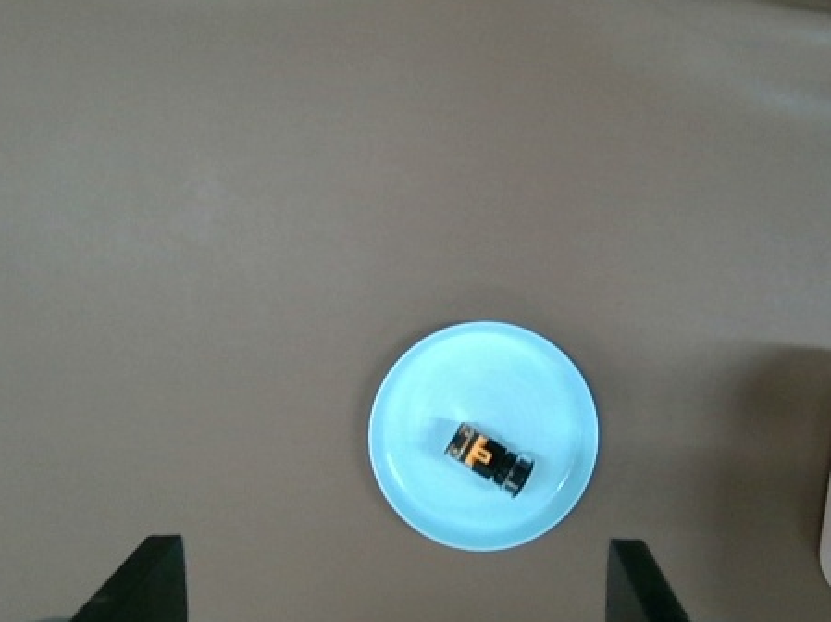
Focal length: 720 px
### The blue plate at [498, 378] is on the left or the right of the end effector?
Right

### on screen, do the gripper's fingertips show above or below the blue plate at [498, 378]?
Below

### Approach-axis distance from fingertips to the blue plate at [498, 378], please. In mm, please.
428 millimeters

